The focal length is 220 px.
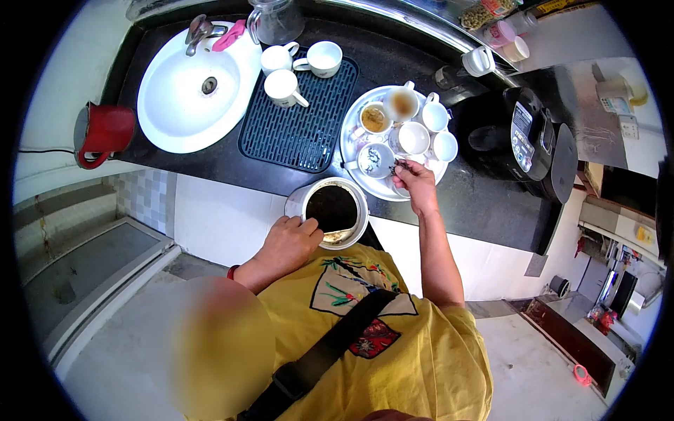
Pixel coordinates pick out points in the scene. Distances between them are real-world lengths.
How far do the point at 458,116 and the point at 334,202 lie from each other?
1.485 ft

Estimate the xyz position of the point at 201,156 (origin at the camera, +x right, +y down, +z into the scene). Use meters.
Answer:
(-0.403, -0.154, 0.500)

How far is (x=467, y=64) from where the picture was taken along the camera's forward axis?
0.358m

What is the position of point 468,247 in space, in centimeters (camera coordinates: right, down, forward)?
(95.6, 27.9, 143.4)

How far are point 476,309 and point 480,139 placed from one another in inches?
62.20

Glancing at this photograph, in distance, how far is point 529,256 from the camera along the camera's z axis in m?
1.611

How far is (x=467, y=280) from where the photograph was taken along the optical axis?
1498mm

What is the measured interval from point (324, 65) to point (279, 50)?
0.111 meters

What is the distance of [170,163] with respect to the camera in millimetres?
486

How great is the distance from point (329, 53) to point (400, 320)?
20.66 inches

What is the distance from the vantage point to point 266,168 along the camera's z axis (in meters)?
0.523

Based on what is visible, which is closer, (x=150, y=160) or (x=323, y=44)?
(x=323, y=44)

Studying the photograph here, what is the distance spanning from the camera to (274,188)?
1.793 feet

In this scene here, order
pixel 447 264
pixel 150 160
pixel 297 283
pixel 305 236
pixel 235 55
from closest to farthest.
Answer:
pixel 297 283
pixel 305 236
pixel 447 264
pixel 235 55
pixel 150 160

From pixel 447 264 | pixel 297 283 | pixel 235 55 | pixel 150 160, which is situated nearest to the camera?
pixel 297 283

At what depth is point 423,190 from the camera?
39.1cm

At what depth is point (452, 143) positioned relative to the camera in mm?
502

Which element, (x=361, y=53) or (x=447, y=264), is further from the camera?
(x=361, y=53)

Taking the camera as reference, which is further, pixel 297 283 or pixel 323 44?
pixel 323 44

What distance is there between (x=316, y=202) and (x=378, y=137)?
23.5cm

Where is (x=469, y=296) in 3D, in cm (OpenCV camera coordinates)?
(110.4, 74.7, 154.5)

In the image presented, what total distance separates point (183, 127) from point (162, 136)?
84 millimetres

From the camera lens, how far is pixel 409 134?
18.61 inches
